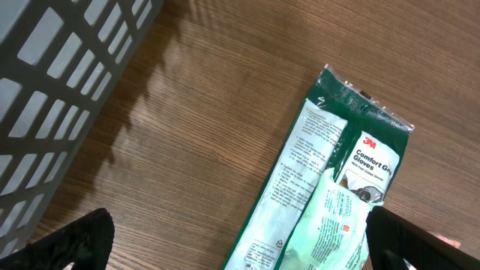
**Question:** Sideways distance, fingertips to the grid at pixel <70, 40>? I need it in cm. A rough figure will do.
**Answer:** 9 to the left

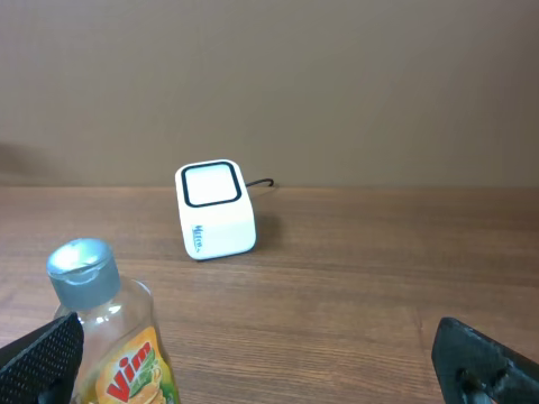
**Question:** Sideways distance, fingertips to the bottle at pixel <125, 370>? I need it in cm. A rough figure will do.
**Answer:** 7 to the left

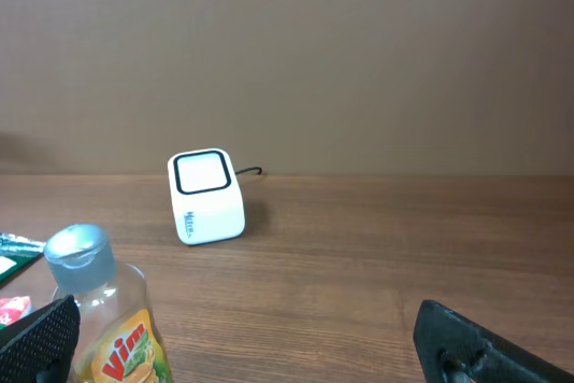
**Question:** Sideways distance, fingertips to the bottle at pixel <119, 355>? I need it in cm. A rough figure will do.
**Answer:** 7 to the left

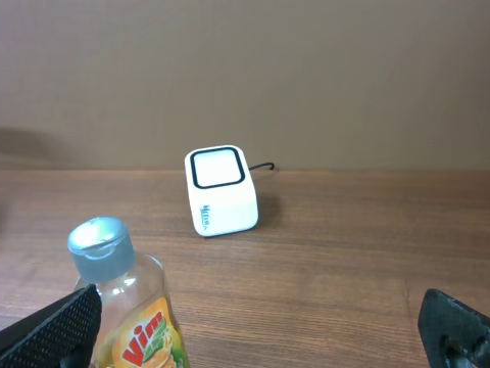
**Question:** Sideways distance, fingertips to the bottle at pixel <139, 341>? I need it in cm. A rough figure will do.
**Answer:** 7 to the left

